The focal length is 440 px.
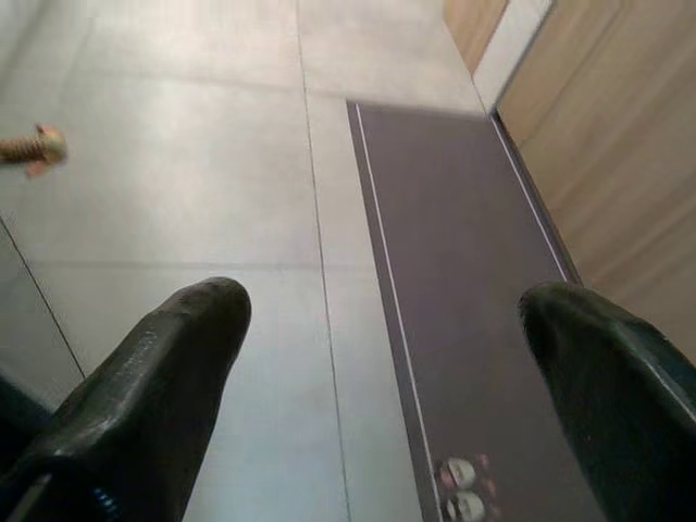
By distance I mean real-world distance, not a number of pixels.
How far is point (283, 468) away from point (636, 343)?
721 mm

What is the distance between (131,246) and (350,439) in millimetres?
557

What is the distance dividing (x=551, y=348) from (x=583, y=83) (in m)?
1.173

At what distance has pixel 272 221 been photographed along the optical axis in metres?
0.971

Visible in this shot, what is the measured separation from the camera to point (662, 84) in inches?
33.87

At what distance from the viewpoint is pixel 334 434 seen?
2.456 feet

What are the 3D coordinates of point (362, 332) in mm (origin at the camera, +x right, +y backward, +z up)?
(29, -878, -146)

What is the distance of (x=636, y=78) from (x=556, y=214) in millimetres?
358

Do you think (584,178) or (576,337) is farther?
(584,178)

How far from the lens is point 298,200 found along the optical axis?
3.347 feet

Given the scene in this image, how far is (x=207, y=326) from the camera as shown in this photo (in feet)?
0.266

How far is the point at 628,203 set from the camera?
940 millimetres

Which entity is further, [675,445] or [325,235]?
[325,235]

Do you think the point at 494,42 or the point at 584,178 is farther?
the point at 494,42

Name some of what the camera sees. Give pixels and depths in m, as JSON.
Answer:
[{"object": "tiled floor", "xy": [163, 162], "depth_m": 0.990}]

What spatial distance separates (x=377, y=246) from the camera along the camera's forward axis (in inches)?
39.56

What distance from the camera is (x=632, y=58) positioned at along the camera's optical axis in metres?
0.919

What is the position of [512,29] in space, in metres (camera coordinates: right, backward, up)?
(0.487, -1.287, 0.679)
